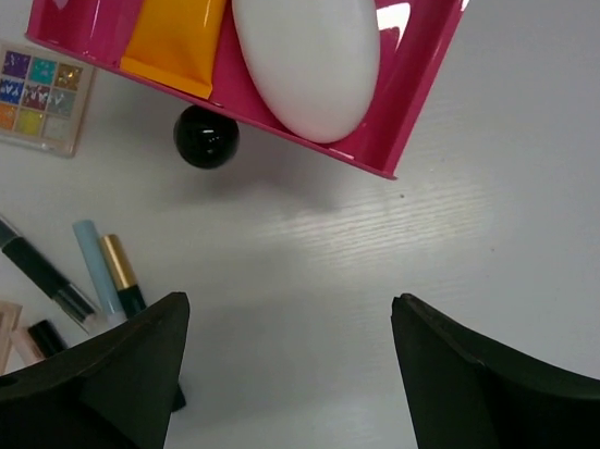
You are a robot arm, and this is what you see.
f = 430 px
[request] How far does the pink drawer near <428, 44> lie from the point of view of this shot? No need to be exact. Tell me briefly.
[reply] It's about 19 centimetres away.
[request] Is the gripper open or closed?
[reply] Open.
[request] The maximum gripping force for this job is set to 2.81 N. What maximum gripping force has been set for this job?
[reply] 2.81 N.
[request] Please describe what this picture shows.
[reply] Two dark gripper fingers reach over a pale surface bearing a pink open-topped container with a white rounded item and an orange-yellow item inside, a glossy black ball-shaped knob beside it, a multicoloured palette, and several slender pencil-like or cosmetic items.
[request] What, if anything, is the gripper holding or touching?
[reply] Nothing visible.
